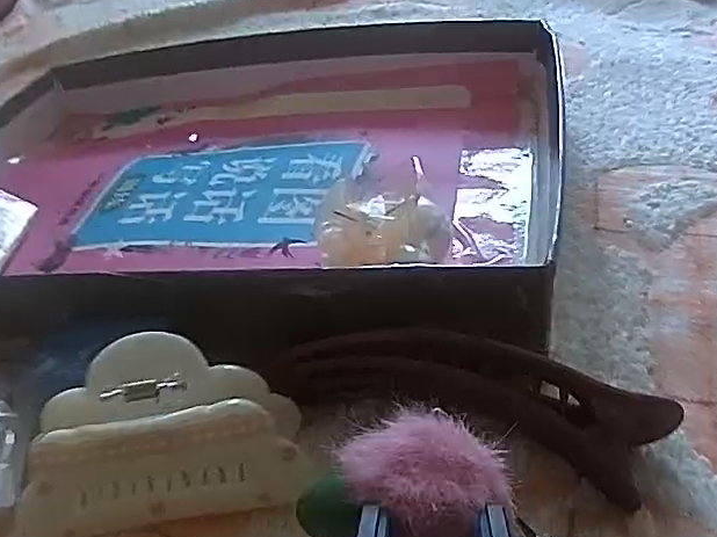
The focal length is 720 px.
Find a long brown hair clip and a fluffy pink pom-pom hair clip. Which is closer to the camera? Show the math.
Long brown hair clip: pixel (497, 379), depth ≈ 17.8 cm
Fluffy pink pom-pom hair clip: pixel (427, 466), depth ≈ 12.3 cm
Comparison: 12.3 < 17.8
Closer: fluffy pink pom-pom hair clip
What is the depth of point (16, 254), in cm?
27.6
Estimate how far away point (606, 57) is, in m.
0.394
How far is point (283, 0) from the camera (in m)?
0.530
